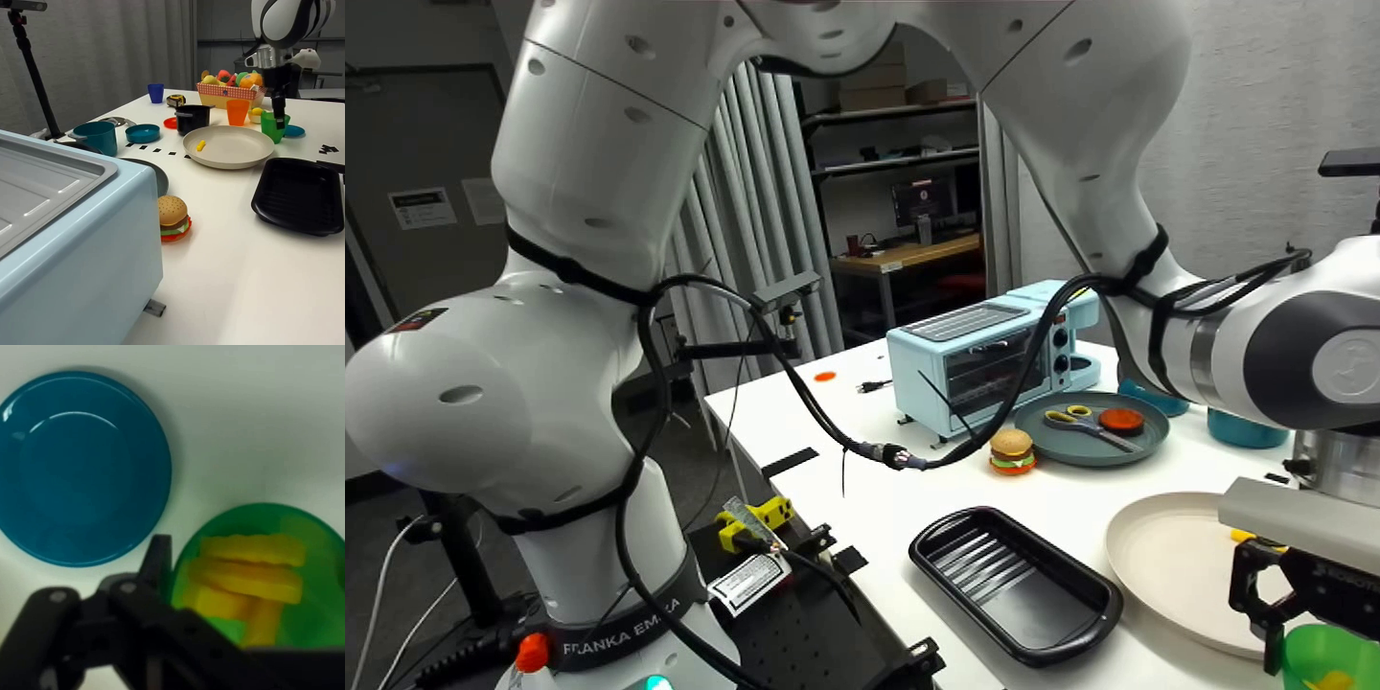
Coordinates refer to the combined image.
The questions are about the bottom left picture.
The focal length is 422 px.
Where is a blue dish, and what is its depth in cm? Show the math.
Location: (77, 469)
Opposite edges: (75, 371), (75, 567)
Size in pixels = 567 − 371 = 196 px
Real size ≈ 9.9 cm
Depth = focal length × real size ÷ size in pixels = 422 × 9.9 ÷ 196 = 21.3 cm
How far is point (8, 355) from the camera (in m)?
0.214
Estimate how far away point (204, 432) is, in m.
0.214
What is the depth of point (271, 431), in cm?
21.2
